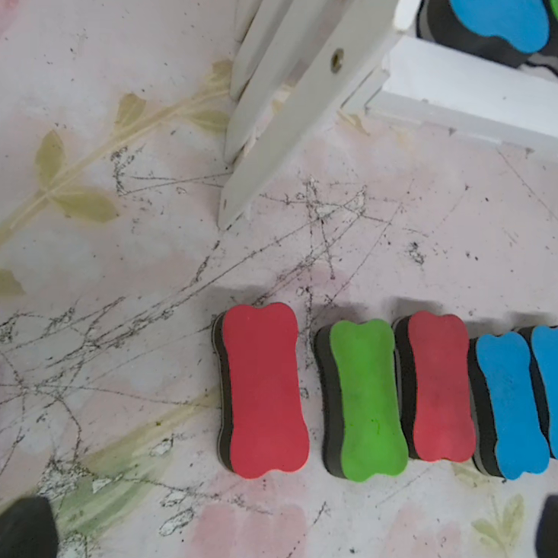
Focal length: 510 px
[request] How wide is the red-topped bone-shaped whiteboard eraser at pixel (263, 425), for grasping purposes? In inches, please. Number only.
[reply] 1.4
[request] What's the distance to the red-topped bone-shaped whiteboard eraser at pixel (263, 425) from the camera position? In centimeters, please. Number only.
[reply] 23.0
